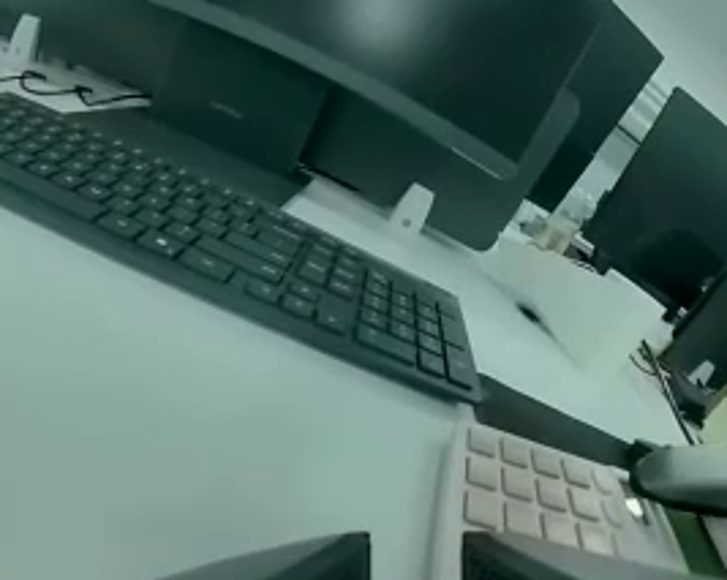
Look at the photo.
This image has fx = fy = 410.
Query: Can you tell me which is farther away, the surface at (551, 420) or the surface at (328, 159)?
Result: The surface at (328, 159) is more distant.
Query: Can you tell me which is farther away, the surface at (567, 1) or the surface at (74, 548)?
Result: The surface at (567, 1) is more distant.
Query: Can you tell me which is farther away, the surface at (110, 186) or the surface at (706, 115)?
Result: The surface at (706, 115) is more distant.
Query: Can you tell how far the surface at (415, 499) is from the camera? [millimetres]
Result: Roughly 149mm from the viewpoint.
Query: Work out how far the surface at (328, 159) is from the surface at (415, 499). [millimetres]
Result: roughly 430mm
Query: Not the pixel distance, the real one: how far is the surface at (74, 548) from the surface at (706, 115)? [millimetres]
Result: Around 966mm, point to point.
